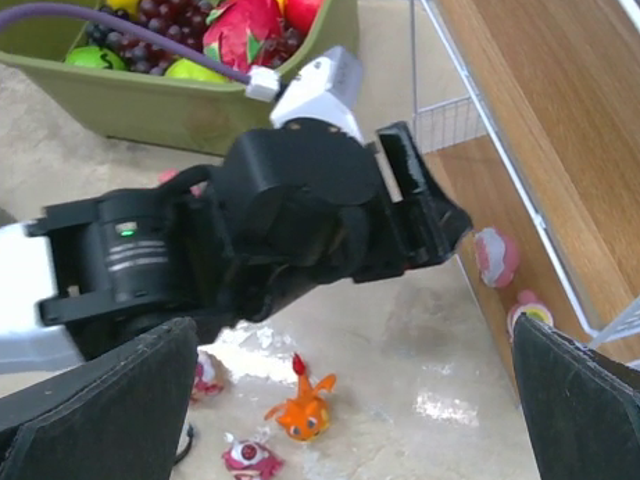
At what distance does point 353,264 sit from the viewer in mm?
326

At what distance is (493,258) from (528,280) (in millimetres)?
70

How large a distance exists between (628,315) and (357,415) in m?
0.335

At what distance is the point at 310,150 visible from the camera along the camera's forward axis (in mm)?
259

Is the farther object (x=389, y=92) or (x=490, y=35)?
(x=389, y=92)

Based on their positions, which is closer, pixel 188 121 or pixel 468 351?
pixel 468 351

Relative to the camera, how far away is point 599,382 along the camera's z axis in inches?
3.60

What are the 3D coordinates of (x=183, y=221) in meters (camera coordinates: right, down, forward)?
(-0.072, -0.010, 0.298)

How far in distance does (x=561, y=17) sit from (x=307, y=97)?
179 mm

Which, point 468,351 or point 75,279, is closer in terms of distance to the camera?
point 75,279

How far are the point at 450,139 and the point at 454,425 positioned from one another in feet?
1.021

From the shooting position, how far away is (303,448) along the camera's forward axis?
0.512 metres

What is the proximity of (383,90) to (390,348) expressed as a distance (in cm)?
32.4

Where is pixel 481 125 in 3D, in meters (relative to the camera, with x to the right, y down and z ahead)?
(0.184, -0.131, 0.618)

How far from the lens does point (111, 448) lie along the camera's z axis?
0.327 ft

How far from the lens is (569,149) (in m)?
0.312

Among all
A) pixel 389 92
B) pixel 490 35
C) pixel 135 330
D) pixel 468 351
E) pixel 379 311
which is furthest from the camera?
pixel 389 92

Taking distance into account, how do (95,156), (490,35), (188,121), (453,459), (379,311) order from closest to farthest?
1. (490,35)
2. (453,459)
3. (379,311)
4. (188,121)
5. (95,156)

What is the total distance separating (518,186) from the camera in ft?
1.051

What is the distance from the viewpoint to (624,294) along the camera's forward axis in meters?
0.268

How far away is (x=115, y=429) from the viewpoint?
10.2cm

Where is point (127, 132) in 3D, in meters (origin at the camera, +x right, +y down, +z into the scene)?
(-0.232, -0.129, 0.680)

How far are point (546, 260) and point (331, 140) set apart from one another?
0.349 metres
